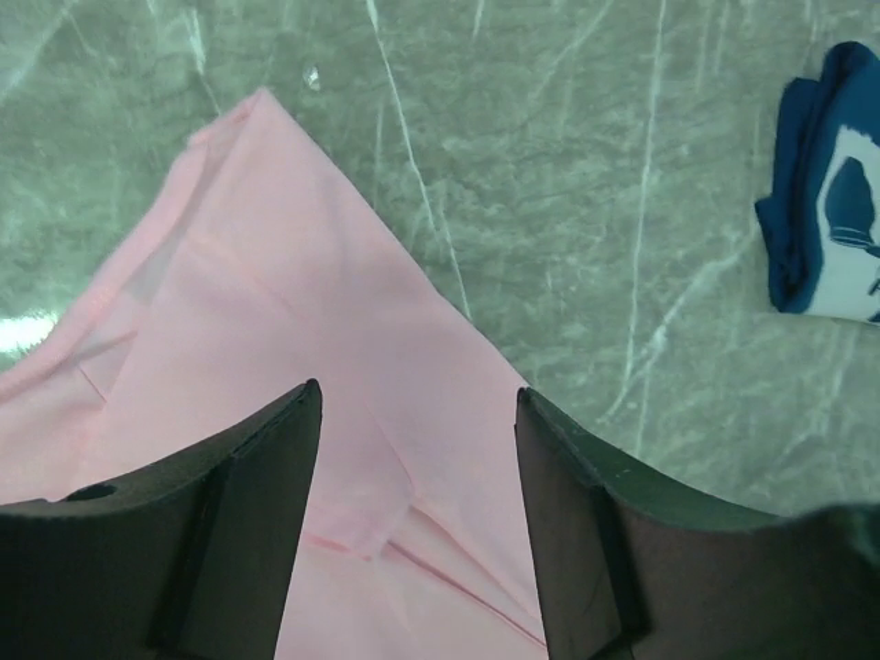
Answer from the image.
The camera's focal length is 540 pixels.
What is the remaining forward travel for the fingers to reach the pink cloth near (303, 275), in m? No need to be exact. Approx. 0.13 m.
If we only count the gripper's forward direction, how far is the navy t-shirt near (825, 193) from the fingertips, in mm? Approx. 283 mm.
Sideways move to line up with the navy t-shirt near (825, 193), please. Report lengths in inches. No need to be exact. Right 12 in.
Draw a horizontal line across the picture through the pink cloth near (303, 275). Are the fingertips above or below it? Below.
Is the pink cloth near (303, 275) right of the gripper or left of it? Left.
